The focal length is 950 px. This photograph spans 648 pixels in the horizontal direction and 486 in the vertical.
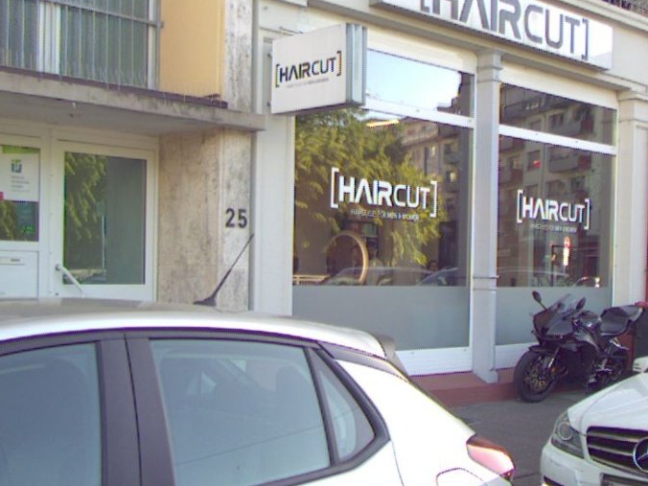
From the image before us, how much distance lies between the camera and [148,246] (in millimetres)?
8096

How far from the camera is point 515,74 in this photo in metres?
10.8

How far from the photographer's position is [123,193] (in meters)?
8.75

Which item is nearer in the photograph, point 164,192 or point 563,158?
point 164,192

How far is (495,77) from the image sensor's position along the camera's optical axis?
33.7 ft

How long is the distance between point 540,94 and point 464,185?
3226 mm

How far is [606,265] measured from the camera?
12.5m

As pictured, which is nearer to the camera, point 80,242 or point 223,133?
point 223,133

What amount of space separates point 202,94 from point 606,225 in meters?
7.03

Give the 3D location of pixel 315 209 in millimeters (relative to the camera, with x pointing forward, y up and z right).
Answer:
(15526, 524, -163)

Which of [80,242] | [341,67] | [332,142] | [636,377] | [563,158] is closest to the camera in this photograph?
[636,377]

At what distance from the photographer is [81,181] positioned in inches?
369

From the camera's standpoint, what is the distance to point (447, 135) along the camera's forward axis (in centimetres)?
1043

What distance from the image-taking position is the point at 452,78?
34.4ft

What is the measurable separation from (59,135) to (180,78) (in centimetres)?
113

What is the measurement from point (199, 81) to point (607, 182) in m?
6.63

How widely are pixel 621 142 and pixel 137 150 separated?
684 cm

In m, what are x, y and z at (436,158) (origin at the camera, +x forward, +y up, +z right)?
(10.33, 0.86, 1.18)

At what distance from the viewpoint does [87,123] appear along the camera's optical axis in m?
7.79

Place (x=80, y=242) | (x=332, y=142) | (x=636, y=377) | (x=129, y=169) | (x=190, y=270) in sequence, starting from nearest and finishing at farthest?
(x=636, y=377), (x=190, y=270), (x=129, y=169), (x=80, y=242), (x=332, y=142)

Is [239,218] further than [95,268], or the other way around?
[95,268]

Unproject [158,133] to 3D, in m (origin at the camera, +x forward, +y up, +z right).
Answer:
(8.30, 0.92, -1.46)

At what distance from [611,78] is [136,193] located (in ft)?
21.3
